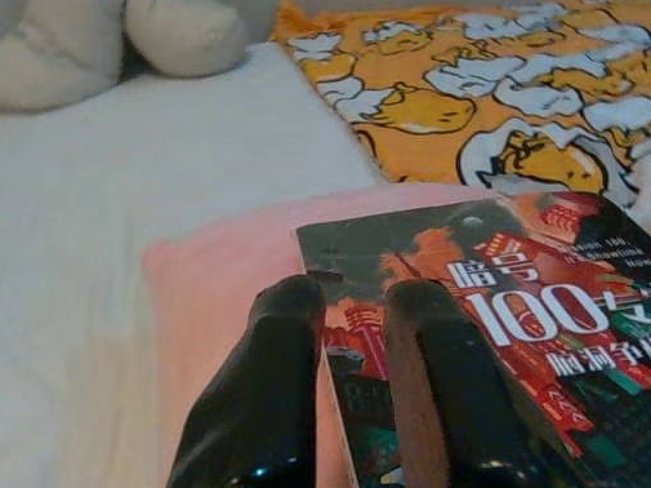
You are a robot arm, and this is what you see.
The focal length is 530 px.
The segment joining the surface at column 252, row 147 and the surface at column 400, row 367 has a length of 58.7 cm.
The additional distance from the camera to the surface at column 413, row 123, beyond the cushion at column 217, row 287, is 38.3 cm.
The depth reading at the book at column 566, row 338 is 17.9 cm.
